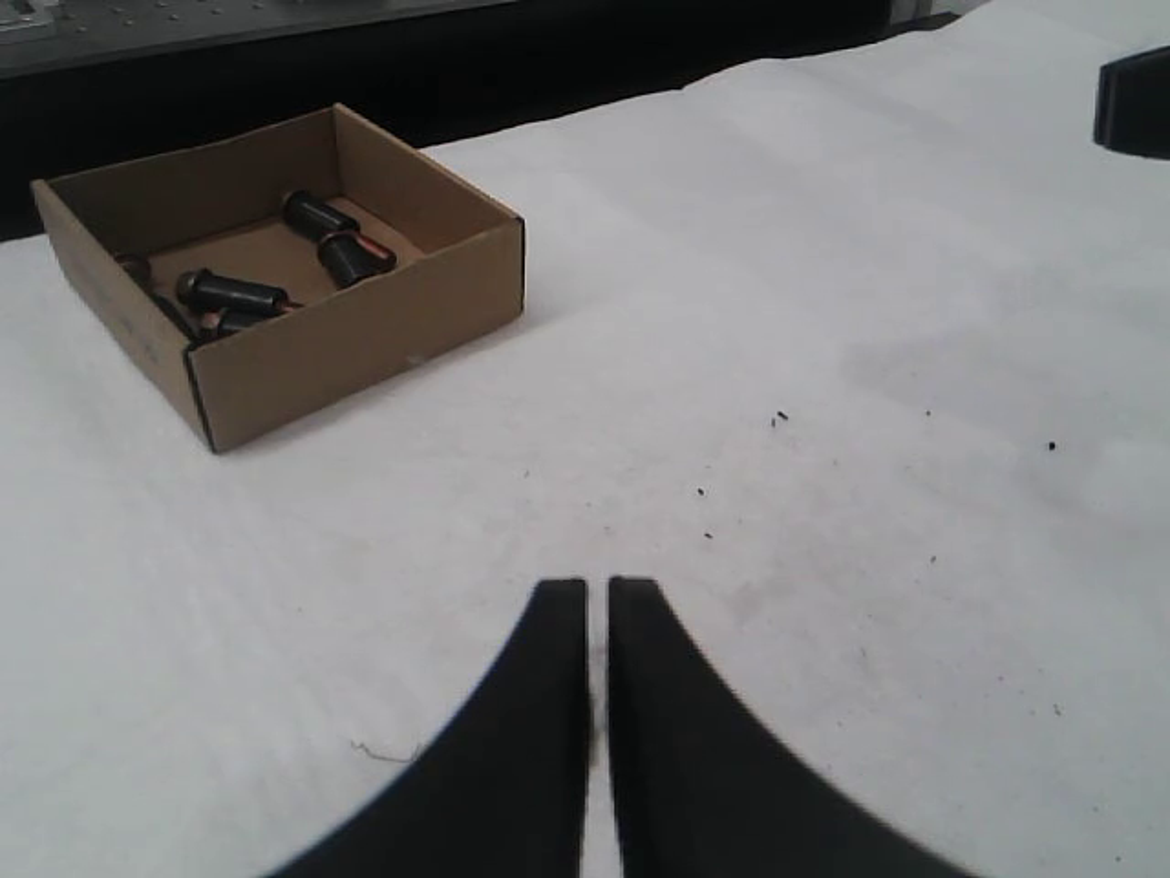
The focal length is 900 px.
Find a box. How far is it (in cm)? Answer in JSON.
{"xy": [368, 337], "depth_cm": 35.2}
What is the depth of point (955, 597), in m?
0.30
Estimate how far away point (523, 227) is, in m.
0.38
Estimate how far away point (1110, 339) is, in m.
0.43
